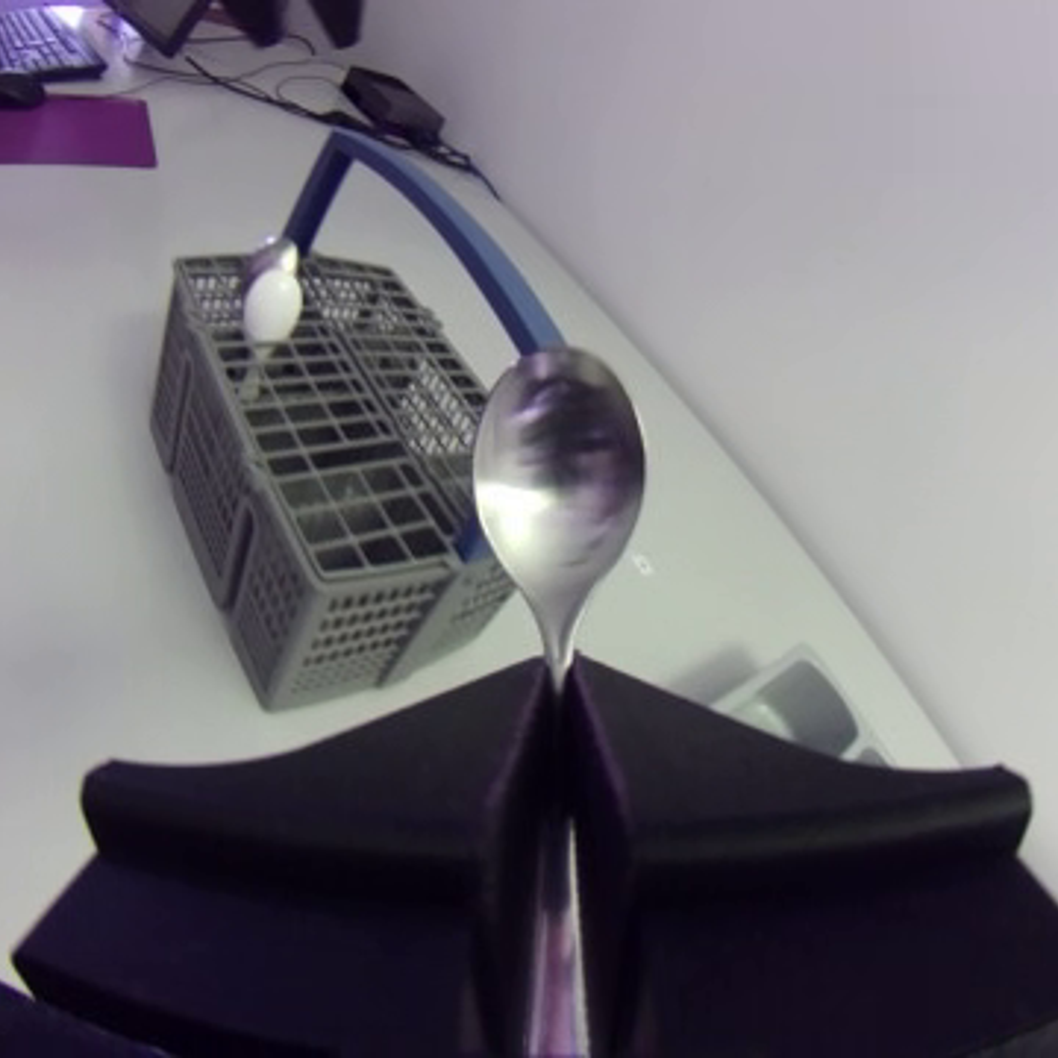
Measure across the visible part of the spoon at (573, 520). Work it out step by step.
Actual span ≈ 2.3 cm
Edge pixels: (480, 520), (636, 520)
Span in the image = 636 - 480 = 156 px
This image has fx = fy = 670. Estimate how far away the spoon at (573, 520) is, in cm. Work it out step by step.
Distance = focal length × actual span / span in the image = 670 × 2.3 / 156 = 9.9 cm
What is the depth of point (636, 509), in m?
0.101
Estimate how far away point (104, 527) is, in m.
0.302
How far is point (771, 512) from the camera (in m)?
0.724
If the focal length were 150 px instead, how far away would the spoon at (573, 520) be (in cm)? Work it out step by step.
Distance = focal length × actual span / span in the image = 150 × 2.3 / 156 = 2.2 cm
